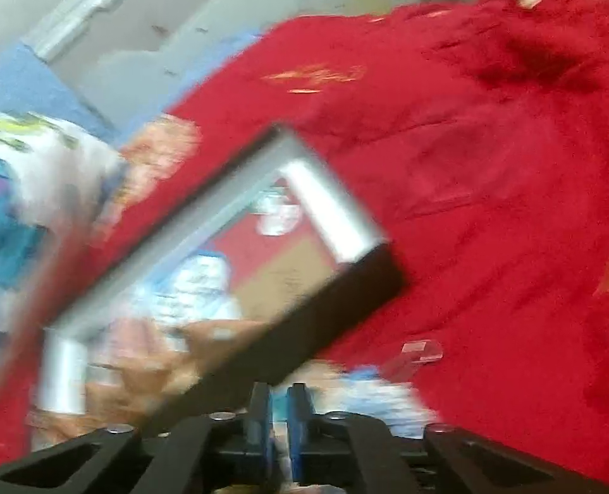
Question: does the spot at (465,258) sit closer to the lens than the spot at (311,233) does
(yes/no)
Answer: Yes.

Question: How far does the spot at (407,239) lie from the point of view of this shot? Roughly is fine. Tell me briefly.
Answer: The depth of the spot at (407,239) is 278 mm.

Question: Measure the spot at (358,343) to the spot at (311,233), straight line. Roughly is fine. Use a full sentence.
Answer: As the crow flies, the spot at (358,343) to the spot at (311,233) is 111 mm.

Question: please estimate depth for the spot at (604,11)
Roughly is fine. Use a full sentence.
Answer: Along the camera's viewing axis, the spot at (604,11) is 299 mm out.

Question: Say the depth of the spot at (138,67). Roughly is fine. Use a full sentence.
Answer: Judging by eye, the spot at (138,67) is 1212 mm from the camera.

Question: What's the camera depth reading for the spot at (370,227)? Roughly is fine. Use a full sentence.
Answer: Looking through the camera, the spot at (370,227) is about 251 mm away.

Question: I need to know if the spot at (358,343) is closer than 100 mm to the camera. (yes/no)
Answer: No.

